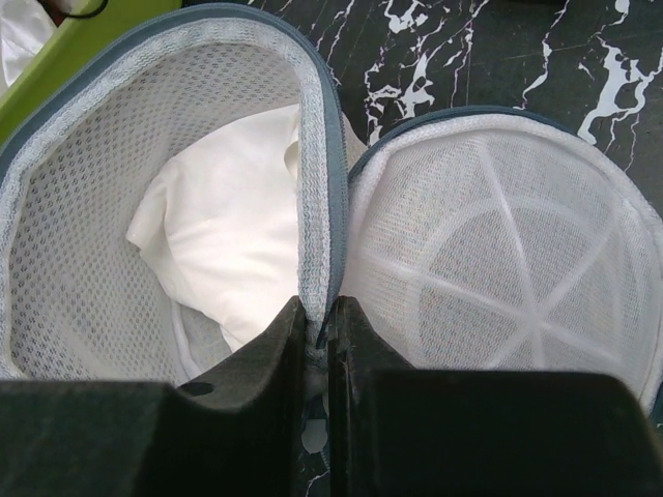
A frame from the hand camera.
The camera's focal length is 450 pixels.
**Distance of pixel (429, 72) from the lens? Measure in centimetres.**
25.7

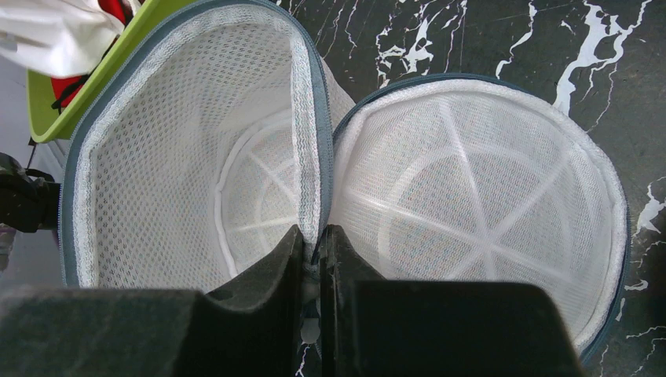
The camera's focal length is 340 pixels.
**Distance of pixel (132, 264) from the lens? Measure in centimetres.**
18.9

